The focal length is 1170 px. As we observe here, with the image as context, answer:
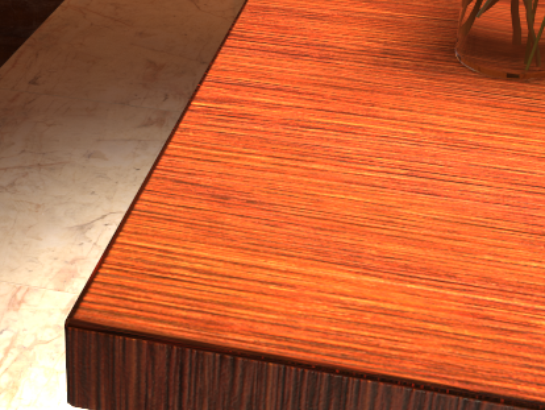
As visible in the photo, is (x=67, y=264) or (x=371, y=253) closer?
(x=371, y=253)

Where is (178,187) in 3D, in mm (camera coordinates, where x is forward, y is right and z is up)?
(1080, -87, 16)

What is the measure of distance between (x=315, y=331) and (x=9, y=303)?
99cm

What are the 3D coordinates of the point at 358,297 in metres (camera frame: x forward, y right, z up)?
(0.95, 0.07, -0.07)

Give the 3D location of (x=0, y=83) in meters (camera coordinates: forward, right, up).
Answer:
(2.46, -0.58, 0.26)

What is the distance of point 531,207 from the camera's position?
109 centimetres

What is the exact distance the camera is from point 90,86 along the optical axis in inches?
97.2

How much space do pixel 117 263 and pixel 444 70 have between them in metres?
0.53

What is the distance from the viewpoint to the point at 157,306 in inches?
36.3

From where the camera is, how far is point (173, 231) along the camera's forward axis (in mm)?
1017

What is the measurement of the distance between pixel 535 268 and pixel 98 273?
363 millimetres

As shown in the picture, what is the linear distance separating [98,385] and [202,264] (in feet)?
0.43

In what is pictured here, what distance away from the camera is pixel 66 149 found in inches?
87.7

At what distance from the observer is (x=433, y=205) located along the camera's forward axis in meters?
1.08

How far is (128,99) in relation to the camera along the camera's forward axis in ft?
7.95

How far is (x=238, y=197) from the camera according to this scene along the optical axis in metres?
1.07

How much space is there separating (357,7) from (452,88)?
249 millimetres

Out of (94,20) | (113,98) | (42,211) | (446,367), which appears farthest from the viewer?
(94,20)

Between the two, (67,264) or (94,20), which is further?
(94,20)

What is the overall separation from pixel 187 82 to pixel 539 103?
133 centimetres

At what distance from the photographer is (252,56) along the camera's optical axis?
4.41 ft

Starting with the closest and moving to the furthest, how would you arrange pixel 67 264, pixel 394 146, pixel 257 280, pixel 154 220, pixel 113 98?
1. pixel 257 280
2. pixel 154 220
3. pixel 394 146
4. pixel 67 264
5. pixel 113 98

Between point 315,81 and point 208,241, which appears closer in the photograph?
point 208,241
